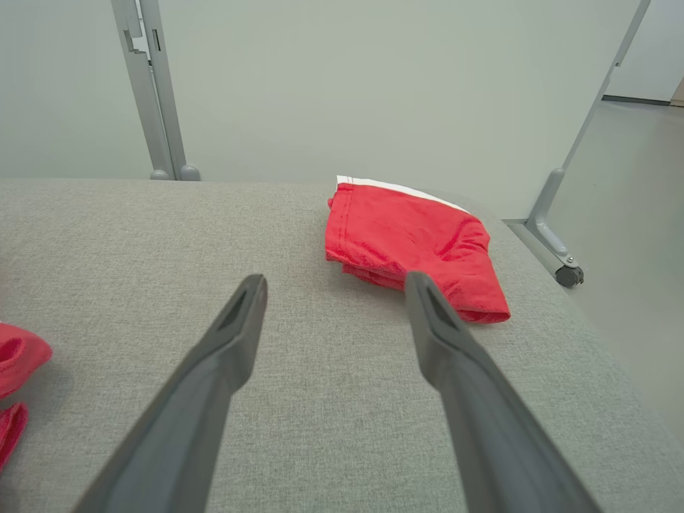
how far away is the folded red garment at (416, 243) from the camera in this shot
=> approximately 32.1 cm
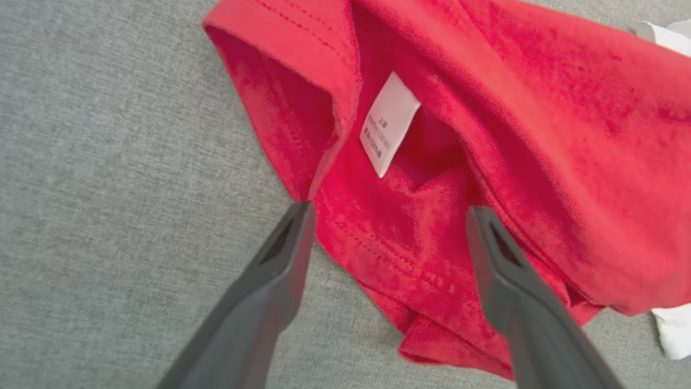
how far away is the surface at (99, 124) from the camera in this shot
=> approximately 12.5 cm
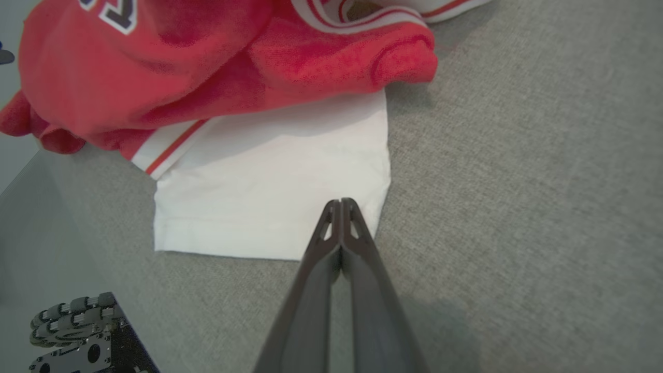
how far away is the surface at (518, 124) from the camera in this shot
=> approximately 10.1 cm
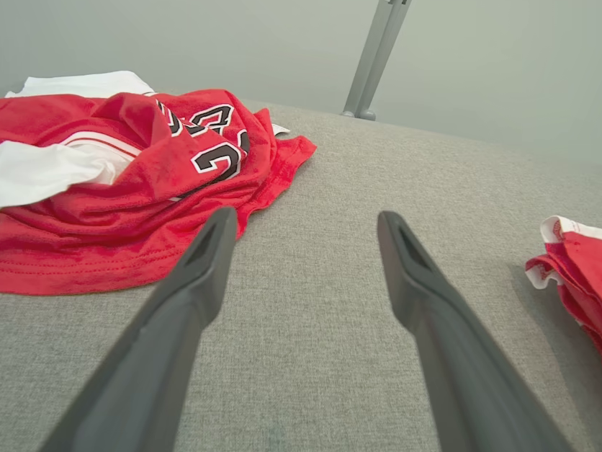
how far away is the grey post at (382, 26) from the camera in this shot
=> approximately 63.7 cm
